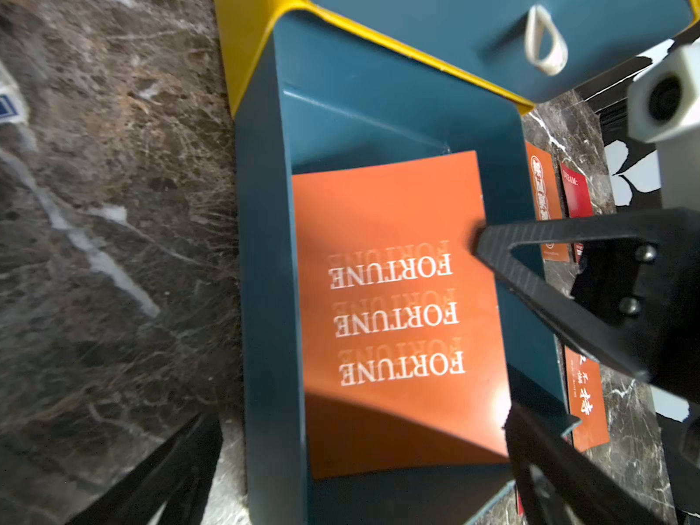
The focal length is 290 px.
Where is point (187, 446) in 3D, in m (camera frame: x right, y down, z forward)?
(-0.043, 0.045, 0.081)

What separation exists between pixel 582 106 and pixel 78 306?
760mm

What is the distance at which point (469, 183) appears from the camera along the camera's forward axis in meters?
0.13

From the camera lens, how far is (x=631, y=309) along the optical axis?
114 mm

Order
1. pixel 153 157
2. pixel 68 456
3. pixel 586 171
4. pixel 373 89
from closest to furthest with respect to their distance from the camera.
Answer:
pixel 68 456
pixel 153 157
pixel 373 89
pixel 586 171

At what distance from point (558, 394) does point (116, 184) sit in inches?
10.31

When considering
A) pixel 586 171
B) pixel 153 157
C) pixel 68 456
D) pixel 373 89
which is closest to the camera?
pixel 68 456

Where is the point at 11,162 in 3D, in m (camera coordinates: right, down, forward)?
(-0.120, -0.033, 0.107)

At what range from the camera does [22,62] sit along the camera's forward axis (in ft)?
0.37

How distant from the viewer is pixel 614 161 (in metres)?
0.62

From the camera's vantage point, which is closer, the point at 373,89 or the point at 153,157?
the point at 153,157

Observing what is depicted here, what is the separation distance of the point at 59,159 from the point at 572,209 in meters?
0.52

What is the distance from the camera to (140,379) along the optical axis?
0.389ft

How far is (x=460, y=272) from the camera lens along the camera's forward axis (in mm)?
128

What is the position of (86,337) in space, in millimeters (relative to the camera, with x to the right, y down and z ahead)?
(-96, 26, 112)

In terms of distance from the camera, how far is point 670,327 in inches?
4.28

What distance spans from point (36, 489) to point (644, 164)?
896 millimetres

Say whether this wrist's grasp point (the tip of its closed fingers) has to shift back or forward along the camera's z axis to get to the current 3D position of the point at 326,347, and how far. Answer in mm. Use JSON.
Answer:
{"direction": "forward", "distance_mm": 29}

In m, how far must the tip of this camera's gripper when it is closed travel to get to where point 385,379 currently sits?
0.03

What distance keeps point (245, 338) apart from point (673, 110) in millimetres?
216

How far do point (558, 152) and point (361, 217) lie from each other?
0.44 m

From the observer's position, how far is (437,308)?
12.6 cm

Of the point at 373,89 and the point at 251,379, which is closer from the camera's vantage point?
the point at 251,379

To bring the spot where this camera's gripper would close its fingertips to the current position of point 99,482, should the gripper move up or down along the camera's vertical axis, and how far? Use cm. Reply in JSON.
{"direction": "down", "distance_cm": 2.5}

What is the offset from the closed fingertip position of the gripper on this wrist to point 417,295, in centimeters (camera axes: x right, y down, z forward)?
(2.6, -3.5, 3.0)

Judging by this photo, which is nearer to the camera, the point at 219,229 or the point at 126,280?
the point at 126,280

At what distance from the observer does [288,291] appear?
9.9cm
